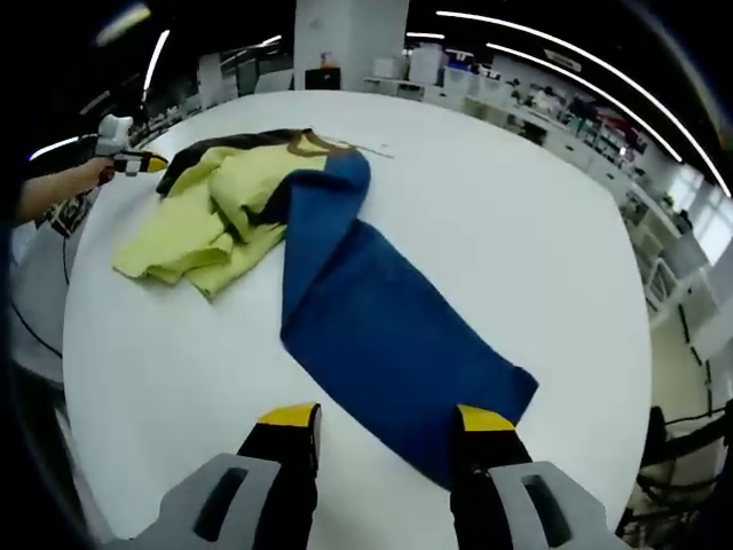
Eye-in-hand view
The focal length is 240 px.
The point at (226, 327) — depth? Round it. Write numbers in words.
fourteen centimetres

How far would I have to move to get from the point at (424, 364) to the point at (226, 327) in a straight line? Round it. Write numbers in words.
thirteen centimetres

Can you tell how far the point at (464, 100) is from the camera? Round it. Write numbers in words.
one hundred forty-nine centimetres

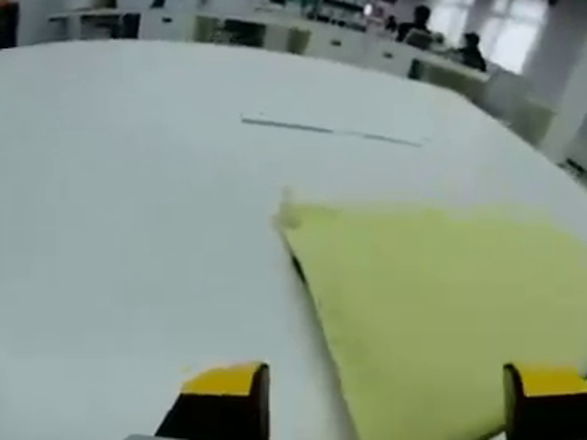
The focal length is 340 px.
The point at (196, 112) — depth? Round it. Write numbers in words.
forty-five centimetres

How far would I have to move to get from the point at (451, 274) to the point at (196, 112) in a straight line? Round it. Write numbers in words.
thirty-eight centimetres

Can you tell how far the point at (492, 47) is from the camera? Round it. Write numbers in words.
four hundred fifty-nine centimetres

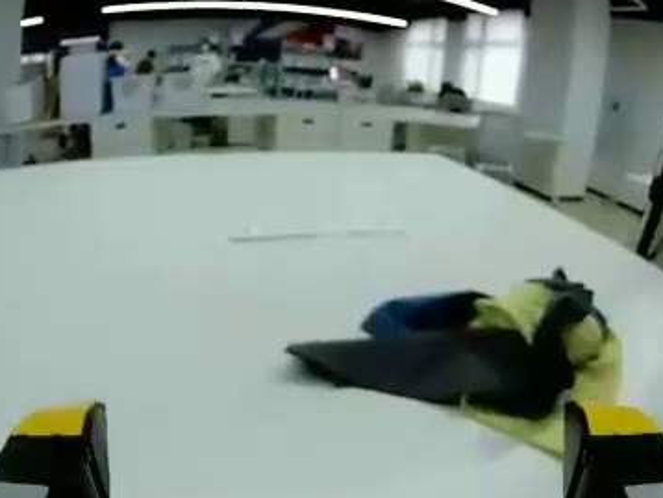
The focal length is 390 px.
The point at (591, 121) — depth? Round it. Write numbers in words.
three hundred seventy-six centimetres

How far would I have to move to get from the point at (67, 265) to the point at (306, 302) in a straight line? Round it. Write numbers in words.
thirty-two centimetres

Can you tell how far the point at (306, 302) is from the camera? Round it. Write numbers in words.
forty-two centimetres

